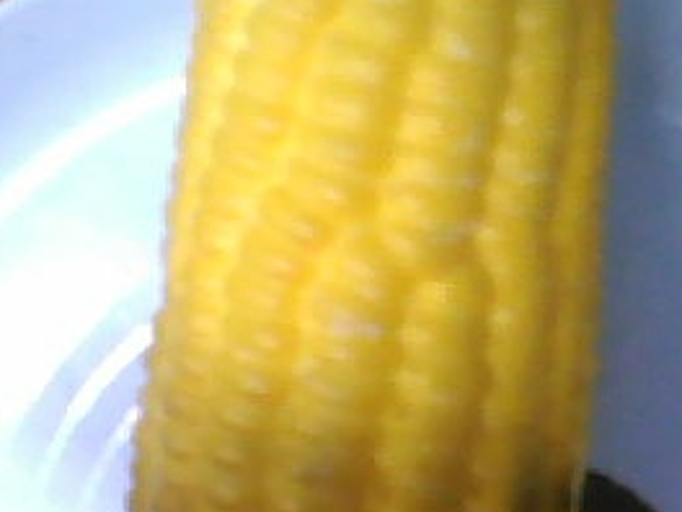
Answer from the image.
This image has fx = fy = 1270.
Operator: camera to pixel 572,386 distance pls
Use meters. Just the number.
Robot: 0.113
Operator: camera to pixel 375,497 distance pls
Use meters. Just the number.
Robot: 0.106
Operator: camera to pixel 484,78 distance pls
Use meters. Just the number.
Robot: 0.106
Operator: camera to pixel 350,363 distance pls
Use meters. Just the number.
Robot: 0.105
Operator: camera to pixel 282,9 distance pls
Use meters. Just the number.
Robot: 0.109
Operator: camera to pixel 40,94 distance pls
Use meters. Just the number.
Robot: 0.158
